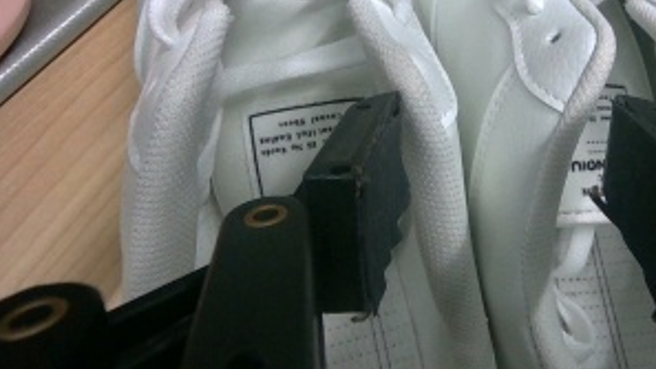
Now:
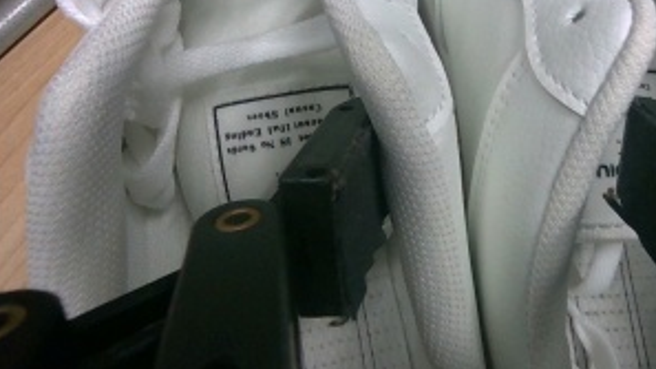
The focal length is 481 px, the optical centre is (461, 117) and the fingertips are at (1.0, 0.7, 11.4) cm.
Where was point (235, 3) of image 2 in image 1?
[267, 29]
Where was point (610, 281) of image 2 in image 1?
[584, 264]
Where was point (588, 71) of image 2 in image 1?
[565, 79]
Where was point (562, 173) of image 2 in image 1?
[546, 163]
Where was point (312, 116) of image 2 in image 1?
[334, 123]
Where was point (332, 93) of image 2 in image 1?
[353, 103]
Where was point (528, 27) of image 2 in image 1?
[516, 47]
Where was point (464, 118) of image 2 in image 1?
[463, 123]
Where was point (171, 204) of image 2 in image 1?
[205, 204]
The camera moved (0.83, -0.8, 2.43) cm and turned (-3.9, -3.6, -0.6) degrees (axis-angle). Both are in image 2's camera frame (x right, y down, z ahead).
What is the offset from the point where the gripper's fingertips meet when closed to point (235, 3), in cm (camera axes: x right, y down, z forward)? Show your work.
In image 1: (267, 29)
Lens distortion: small
Without the rotation = (267, 29) rotated by (3.9, 3.6, 0.6) degrees = (300, -5)
Disparity in x = 300 - 235 = 65 px
Pixels from centre = 300 - 461 = -161 px
Depth = (focal length · move right - pixels from centre · move ahead) / disparity = (481 · 0.83 - (-161) · 2.43) / 65 = (399.23 - (-391.23)) / 65 = 790.46 / 65 = 12.2 cm
Right of the camera = (x - centre x) · depth / focal length = (235 - 461) · 12.2 / 481 = -5.7 cm
Down from the camera = (y - centre y) · depth / focal length = (3 - 117) · 12.2 / 481 = -2.9 cm
From the fingertips = (right, down, depth) - fingertips = (-5.7, -2.9, 12.2) - (1.0, 0.7, 11.4) = (-6.7, -3.6, 0.8) cm
Between the fingers? no
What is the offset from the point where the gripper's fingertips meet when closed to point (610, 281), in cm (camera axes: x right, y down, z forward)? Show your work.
In image 1: (584, 264)
Lens distortion: small
Without the rotation = (584, 264) rotated by (3.9, 3.6, 0.6) degrees = (613, 233)
Disparity in y = 233 - 281 = -48 px
Pixels from centre = 233 - 117 = 116 px
Depth = (focal length · move down - pixels from centre · move ahead) / disparity = (481 · (-0.8) - 116 · 2.43) / (-48) = (-384.8 - 281.88) / (-48) = -666.68 / (-48) = 13.9 cm
Right of the camera = (x - centre x) · depth / focal length = (610 - 461) · 13.9 / 481 = 4.3 cm
Down from the camera = (y - centre y) · depth / focal length = (281 - 117) · 13.9 / 481 = 4.7 cm
From the fingertips = (right, down, depth) - fingertips = (4.3, 4.7, 13.9) - (1.0, 0.7, 11.4) = (3.3, 4.0, 2.5) cm
Between the fingers? no
